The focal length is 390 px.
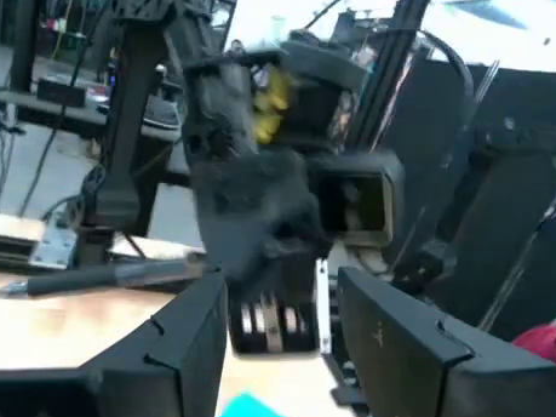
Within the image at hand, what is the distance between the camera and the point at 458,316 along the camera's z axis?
2.887 meters

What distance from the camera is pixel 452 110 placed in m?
3.189

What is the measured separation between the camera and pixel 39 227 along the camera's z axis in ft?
2.139

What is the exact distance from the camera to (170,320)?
0.235 ft

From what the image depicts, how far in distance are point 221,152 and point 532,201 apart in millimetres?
2853

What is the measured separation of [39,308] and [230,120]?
0.436 meters

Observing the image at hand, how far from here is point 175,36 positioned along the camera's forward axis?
40.3 centimetres

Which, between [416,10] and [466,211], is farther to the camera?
[466,211]

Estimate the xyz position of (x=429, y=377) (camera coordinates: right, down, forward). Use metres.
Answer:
(0.024, 0.027, 0.065)

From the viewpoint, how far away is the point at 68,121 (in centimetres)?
95.8

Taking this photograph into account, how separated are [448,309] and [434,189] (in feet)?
3.022

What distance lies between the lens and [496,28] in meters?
3.832

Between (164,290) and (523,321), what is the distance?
2518 mm

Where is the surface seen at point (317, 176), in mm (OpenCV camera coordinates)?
(23, -19, 234)

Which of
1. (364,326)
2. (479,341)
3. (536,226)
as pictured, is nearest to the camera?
(479,341)

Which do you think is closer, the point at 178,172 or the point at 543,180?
the point at 178,172

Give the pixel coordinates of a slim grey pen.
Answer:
[102, 276]

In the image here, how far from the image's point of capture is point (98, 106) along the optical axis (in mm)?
1003
